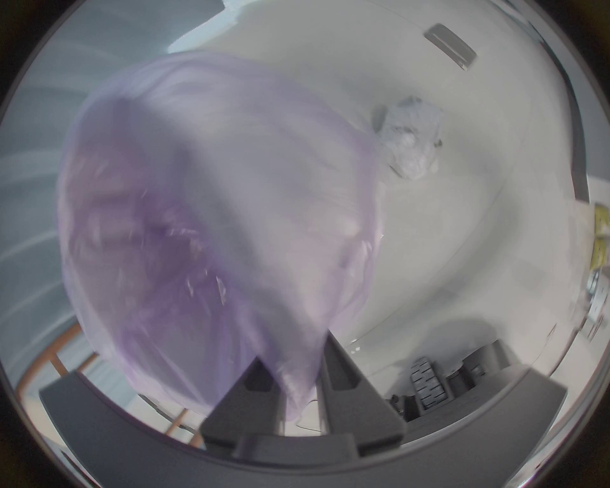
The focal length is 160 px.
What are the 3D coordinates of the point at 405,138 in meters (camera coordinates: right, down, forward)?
(0.136, -0.142, 0.177)

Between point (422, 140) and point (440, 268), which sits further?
point (440, 268)

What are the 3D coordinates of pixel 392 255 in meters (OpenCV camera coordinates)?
(0.158, 0.021, 0.275)

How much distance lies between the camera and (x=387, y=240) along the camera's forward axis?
0.269m

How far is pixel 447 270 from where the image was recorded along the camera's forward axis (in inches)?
10.52

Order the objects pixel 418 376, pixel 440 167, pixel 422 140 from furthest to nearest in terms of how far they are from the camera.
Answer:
pixel 418 376, pixel 440 167, pixel 422 140

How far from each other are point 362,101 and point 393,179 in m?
0.141

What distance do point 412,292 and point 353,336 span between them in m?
0.161

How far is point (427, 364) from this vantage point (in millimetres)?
286

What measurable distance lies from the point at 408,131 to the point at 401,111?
0.028 meters

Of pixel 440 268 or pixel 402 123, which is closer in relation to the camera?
pixel 402 123

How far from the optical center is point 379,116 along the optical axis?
0.700 feet

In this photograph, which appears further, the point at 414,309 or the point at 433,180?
the point at 414,309

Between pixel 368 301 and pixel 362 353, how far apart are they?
0.546 ft

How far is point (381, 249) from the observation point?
275mm

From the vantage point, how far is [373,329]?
1.061 ft

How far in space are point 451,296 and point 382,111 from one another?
0.397 metres

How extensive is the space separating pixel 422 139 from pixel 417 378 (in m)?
0.488

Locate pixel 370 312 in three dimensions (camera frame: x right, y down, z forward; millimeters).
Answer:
(136, 143, 312)

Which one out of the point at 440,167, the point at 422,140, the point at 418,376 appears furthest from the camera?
the point at 418,376

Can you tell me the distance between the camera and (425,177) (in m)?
0.233

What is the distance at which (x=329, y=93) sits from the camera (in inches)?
8.34

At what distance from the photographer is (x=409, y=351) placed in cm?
33.6
